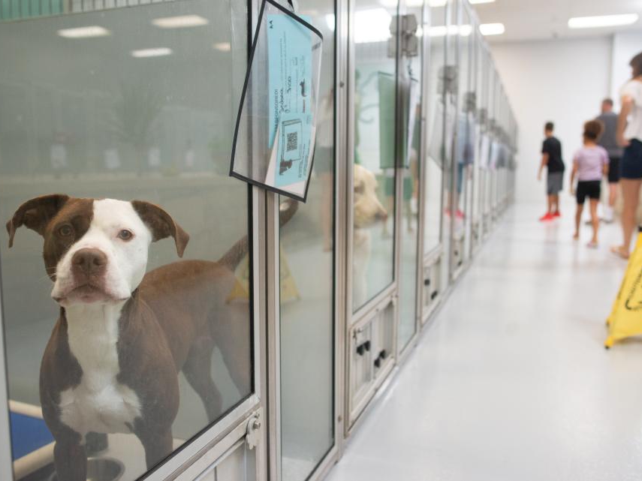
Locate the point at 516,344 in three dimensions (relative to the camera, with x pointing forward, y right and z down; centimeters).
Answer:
(284, 94, 50)

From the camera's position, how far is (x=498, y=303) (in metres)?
3.70

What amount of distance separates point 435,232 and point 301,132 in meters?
2.35

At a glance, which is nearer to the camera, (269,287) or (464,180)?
(269,287)

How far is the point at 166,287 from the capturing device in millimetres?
944

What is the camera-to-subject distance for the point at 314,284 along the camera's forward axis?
155cm

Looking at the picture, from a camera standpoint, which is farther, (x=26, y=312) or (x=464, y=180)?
(x=464, y=180)

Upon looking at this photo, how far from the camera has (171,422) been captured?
958 mm

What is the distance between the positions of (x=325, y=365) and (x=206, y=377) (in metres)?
0.62

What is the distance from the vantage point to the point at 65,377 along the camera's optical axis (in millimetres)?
762

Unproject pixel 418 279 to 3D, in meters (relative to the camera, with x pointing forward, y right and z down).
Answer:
(2.90, 0.48, 0.19)

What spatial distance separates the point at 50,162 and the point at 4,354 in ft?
0.75

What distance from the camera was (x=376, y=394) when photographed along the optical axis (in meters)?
2.16

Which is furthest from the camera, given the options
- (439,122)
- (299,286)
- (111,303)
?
(439,122)

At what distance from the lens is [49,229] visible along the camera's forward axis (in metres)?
0.71

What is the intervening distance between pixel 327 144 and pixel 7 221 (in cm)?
105

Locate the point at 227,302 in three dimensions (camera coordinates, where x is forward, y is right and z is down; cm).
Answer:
(113, -18, 12)

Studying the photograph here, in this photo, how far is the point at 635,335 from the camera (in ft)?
9.50

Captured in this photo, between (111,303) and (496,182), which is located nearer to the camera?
(111,303)

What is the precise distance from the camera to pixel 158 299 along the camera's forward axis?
3.05 ft

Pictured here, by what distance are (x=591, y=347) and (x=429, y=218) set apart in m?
1.03

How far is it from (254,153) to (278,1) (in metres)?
0.34

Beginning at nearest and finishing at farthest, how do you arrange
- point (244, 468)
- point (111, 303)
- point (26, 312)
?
point (26, 312) < point (111, 303) < point (244, 468)
